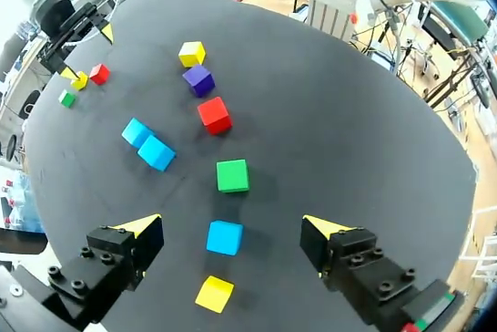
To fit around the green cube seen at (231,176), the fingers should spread 3.2 centimeters.
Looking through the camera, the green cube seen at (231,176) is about 19.5 centimeters away.
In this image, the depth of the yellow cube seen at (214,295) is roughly 15.5 centimeters.
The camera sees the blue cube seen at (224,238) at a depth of 17.5 centimeters.
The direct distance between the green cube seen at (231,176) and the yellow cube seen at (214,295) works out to 13.0 centimeters.
